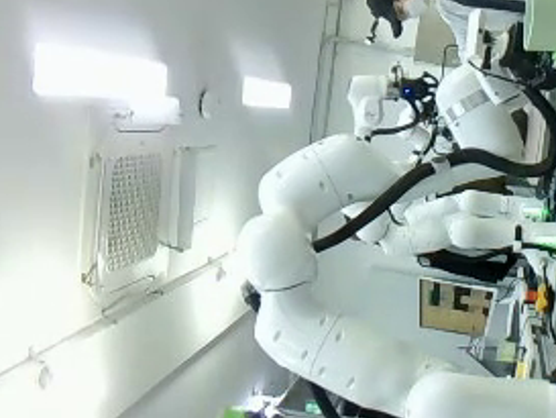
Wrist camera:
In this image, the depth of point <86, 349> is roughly 3.07 m.
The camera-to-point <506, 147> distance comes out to 1.11 m.
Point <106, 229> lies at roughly 3.16 m from the camera.
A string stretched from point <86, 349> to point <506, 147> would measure 2.39 m.
